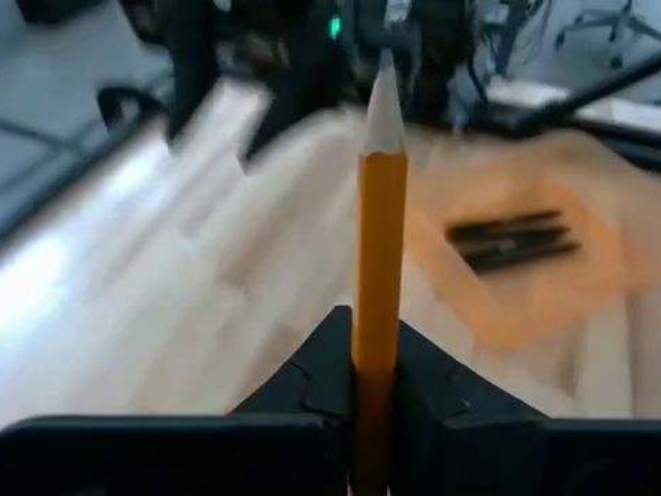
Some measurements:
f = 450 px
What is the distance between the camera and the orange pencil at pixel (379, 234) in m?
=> Roughly 0.073 metres.
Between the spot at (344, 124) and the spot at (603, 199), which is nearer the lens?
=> The spot at (603, 199).
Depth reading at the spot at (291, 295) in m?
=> Roughly 0.446 metres.
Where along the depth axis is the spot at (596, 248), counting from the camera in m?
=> Roughly 0.492 metres.
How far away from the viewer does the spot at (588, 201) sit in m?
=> Roughly 0.537 metres.
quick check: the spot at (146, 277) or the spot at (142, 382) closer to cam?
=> The spot at (142, 382).
